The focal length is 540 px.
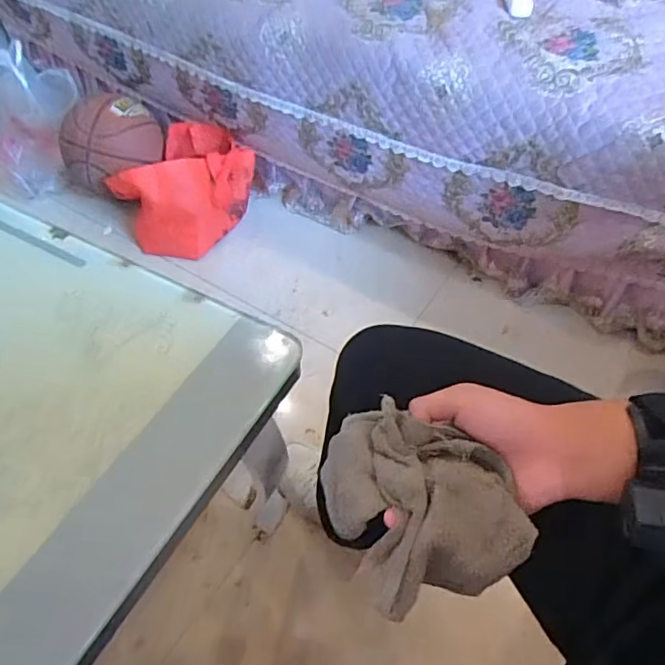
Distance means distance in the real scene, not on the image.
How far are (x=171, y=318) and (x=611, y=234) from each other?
71.8cm

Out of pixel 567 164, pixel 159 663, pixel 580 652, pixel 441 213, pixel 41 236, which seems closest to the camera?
pixel 580 652

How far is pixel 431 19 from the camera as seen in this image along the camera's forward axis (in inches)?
36.54

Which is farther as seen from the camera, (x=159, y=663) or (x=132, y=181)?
(x=132, y=181)

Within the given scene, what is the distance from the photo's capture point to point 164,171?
1.14 metres

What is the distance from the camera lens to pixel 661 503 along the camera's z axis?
0.29 meters

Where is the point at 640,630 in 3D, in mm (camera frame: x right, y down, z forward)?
(183, 177, 322)

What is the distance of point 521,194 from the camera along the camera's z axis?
3.039ft

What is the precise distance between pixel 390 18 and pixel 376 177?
0.894ft

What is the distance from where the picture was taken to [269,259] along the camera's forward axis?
1.18 m

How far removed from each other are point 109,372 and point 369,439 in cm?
28.0

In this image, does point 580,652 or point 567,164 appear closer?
point 580,652

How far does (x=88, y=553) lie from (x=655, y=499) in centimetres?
40.3

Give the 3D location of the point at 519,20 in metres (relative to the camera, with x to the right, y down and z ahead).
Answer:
(0.323, -0.539, 0.929)

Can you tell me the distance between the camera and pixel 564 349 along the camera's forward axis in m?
1.09

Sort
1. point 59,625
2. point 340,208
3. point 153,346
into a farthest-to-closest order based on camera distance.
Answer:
point 340,208, point 153,346, point 59,625

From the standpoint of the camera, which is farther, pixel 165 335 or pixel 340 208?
pixel 340 208

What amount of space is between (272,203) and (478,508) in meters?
1.09

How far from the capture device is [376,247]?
120.3 centimetres

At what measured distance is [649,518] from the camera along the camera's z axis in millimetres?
283

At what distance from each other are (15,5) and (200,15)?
0.58 metres

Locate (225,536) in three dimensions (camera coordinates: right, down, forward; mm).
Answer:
(-164, 314, 839)

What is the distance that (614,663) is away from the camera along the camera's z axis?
31.8 cm
